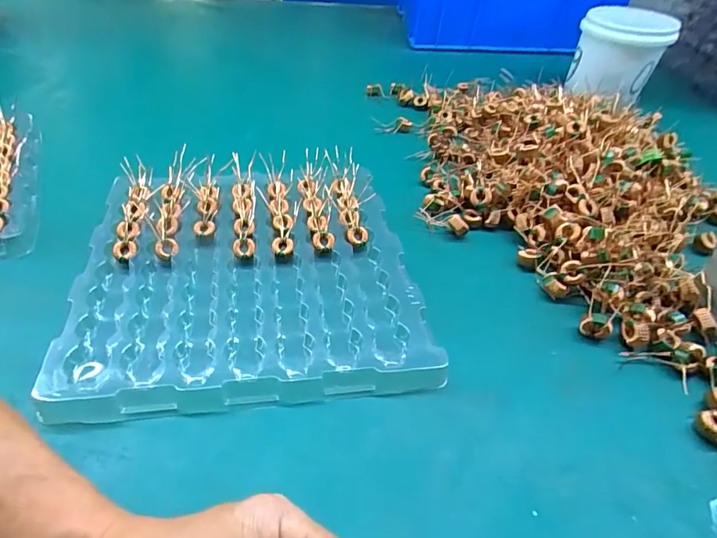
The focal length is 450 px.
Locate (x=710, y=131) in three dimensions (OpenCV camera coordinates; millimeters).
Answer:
(567, -223, 795)

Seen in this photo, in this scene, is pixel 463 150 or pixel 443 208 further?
pixel 463 150

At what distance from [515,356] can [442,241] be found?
0.148m

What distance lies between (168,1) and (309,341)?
3.967ft

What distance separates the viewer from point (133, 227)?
413 mm

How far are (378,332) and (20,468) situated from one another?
0.249m

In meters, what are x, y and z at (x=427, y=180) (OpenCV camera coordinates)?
(0.079, -0.106, 0.545)

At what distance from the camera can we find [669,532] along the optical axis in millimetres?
285

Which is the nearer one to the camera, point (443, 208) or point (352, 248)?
point (352, 248)

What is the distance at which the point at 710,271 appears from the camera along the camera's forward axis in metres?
0.417

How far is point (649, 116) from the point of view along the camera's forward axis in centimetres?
67.9

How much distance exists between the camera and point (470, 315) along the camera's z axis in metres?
0.404

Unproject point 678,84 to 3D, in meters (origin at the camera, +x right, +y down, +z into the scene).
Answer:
(0.569, -0.333, 0.873)

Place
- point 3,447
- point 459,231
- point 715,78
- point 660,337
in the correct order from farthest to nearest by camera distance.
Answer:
1. point 715,78
2. point 459,231
3. point 660,337
4. point 3,447

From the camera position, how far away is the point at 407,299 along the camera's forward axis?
383 mm

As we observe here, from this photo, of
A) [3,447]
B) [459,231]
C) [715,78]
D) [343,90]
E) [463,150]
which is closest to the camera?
[3,447]

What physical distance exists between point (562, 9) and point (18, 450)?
3.448ft

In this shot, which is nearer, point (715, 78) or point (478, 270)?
point (478, 270)

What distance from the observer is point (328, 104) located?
109.6 centimetres

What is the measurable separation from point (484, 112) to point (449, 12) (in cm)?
40.8

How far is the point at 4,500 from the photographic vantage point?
196mm

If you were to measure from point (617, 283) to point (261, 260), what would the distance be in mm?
308

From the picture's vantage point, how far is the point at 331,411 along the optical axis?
0.318 meters
